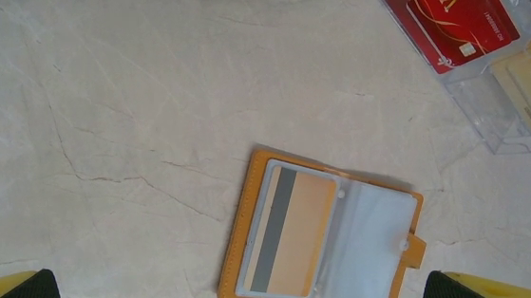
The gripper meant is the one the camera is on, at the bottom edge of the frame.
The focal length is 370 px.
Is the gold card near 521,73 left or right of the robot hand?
right
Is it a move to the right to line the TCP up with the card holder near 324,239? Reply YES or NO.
YES
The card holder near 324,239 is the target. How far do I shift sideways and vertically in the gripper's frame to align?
right 6.2 centimetres, down 10.3 centimetres
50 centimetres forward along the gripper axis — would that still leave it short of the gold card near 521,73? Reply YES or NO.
NO
